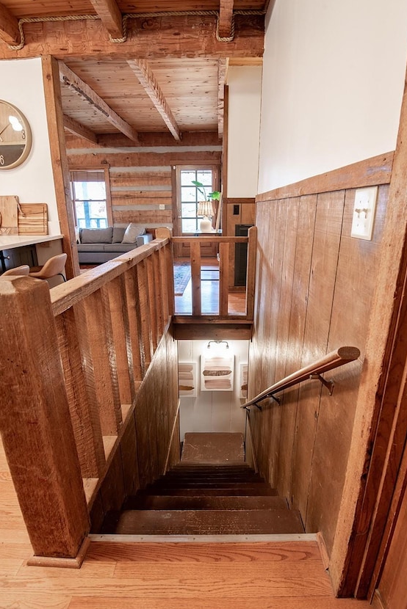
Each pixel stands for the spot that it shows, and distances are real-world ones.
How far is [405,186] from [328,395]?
2.44 ft

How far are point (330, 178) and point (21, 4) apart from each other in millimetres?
3122

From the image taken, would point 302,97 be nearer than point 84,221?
Yes

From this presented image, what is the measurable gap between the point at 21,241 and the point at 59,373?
234 cm

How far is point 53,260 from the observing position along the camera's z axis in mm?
2736

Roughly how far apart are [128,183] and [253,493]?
22.8 ft

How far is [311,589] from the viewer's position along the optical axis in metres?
0.98

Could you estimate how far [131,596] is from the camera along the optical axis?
97cm

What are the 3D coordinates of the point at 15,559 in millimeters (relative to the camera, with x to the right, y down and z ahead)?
(-621, 842, 1073)

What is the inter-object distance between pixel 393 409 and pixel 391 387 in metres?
0.06

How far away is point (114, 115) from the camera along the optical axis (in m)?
5.48

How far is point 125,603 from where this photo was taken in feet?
3.12

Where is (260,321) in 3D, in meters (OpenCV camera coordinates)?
(0.53, 0.16, 2.99)

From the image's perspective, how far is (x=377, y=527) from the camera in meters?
0.88

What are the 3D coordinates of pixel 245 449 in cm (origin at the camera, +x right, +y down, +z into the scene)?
(60, 208, 463)

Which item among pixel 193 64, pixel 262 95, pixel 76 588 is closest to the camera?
pixel 76 588

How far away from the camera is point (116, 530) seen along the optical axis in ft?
4.35

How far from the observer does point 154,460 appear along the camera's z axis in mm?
2623

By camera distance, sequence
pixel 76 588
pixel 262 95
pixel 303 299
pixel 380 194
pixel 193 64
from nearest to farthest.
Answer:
pixel 380 194, pixel 76 588, pixel 303 299, pixel 262 95, pixel 193 64

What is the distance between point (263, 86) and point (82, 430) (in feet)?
10.1

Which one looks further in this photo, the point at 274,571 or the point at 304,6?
the point at 304,6

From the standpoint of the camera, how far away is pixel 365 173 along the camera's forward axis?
0.87 metres

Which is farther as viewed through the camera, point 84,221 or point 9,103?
point 84,221
